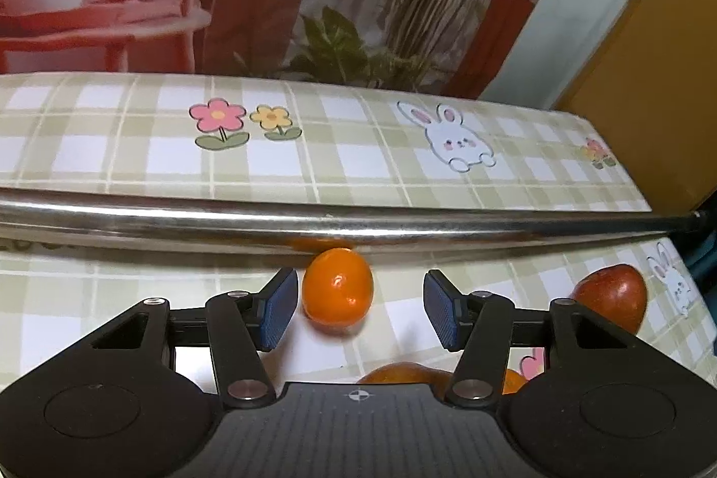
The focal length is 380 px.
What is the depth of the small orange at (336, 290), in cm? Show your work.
Physical span ≈ 3.9 cm
Edge pixels: (331, 326), (344, 247)
Span in pixels = √((344 − 331)² + (326 − 247)²) = 80 px
Distance from the camera = focal length × physical span / span in pixels = 380 × 3.9 / 80 = 18.5 cm
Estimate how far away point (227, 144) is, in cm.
24.3
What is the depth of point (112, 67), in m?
0.40
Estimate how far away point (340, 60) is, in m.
0.53
